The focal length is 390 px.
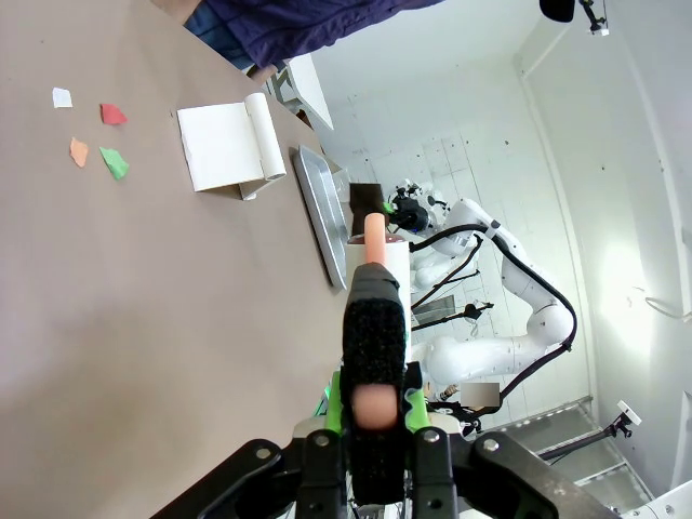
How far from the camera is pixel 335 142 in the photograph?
405.6cm

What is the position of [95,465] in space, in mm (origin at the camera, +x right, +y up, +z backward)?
(-160, -131, -201)

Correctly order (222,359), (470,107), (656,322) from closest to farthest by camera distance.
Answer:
(222,359) → (656,322) → (470,107)

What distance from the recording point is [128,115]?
339 millimetres

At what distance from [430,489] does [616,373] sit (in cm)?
470.0

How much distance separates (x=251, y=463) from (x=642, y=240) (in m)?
3.836

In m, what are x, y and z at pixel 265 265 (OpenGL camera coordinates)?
(-0.111, 0.004, -0.594)

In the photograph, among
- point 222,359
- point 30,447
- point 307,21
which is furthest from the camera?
point 307,21

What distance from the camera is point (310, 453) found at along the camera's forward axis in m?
0.092

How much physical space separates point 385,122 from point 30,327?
164.67 inches

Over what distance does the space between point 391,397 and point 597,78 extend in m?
3.854

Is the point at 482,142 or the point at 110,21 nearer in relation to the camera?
the point at 110,21

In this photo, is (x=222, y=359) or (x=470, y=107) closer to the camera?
(x=222, y=359)

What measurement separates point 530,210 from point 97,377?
4.390 m

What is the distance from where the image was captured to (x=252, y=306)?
51.4 centimetres

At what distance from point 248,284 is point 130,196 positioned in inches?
8.88

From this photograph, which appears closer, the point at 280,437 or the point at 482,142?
the point at 280,437

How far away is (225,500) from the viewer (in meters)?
0.076

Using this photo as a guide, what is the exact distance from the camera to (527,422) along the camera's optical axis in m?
4.041

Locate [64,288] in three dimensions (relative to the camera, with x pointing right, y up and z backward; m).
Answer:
(-0.195, -0.014, -0.233)

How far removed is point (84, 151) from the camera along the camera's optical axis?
275 mm

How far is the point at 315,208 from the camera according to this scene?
85.7 cm

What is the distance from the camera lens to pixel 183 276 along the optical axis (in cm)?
38.4
